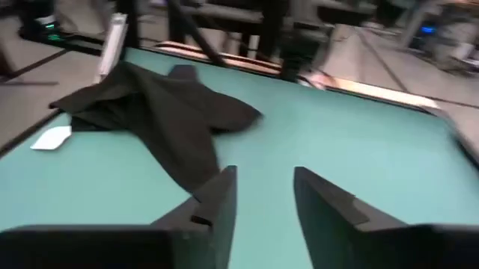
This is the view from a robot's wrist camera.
(1) Determine if the end effector, advanced 7 inches along its pointing direction, would still be short of the small white tag @ (52, 138). Write 1 for yes and 0 for no.
Solution: 1
(2) Tell me whether the small white tag @ (52, 138) sits left of the fingers. Write 1 for yes and 0 for no.
Solution: 1
